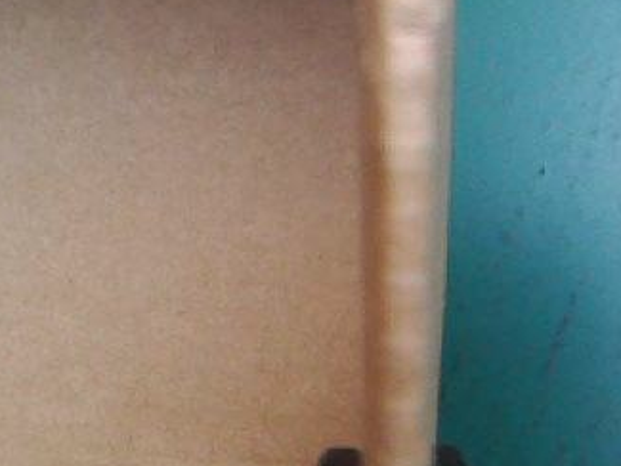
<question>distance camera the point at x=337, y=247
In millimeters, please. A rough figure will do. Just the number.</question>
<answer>163</answer>
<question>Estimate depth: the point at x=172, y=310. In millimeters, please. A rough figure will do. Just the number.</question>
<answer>171</answer>
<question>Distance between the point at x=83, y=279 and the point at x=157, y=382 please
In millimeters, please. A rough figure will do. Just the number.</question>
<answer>23</answer>
